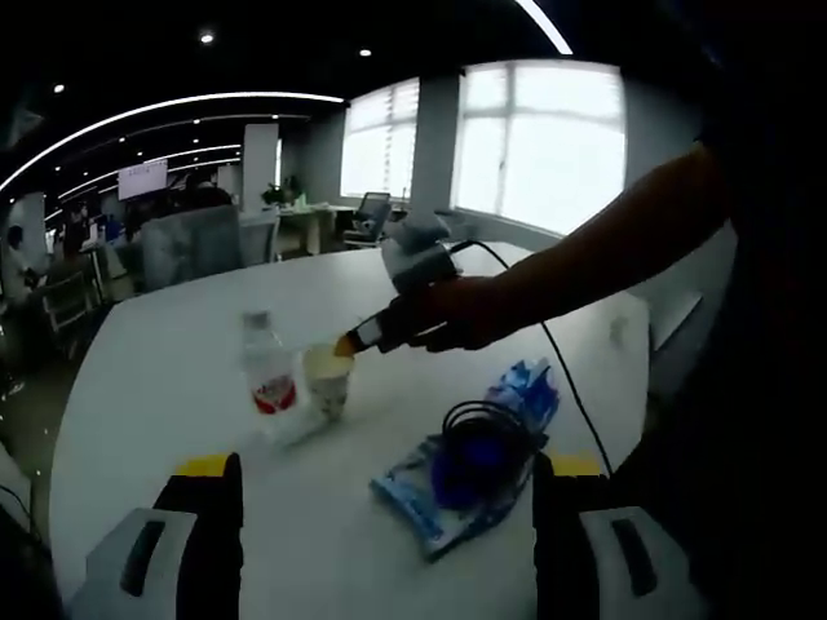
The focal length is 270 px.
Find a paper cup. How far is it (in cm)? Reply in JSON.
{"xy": [326, 368], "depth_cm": 32.0}
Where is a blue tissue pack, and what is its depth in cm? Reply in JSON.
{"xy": [526, 390], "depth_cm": 38.1}
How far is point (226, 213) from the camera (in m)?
0.911
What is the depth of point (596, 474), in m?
0.068
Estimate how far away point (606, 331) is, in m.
0.632
